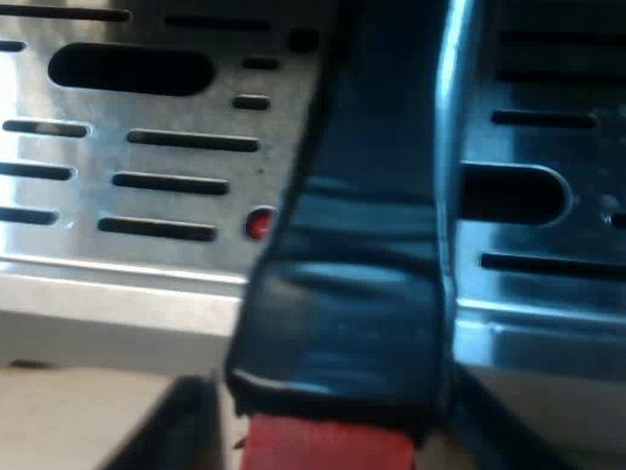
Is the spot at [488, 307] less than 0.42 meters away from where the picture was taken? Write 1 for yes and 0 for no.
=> 1
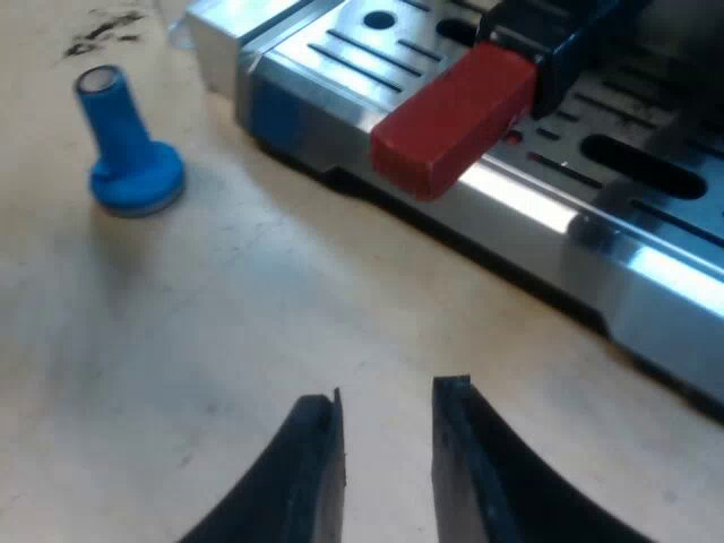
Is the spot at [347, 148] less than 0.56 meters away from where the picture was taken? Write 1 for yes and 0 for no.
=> 1
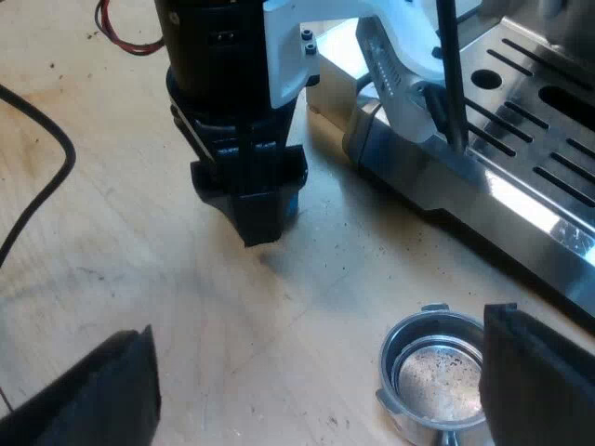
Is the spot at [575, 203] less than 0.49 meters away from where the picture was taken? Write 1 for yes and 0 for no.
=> 1
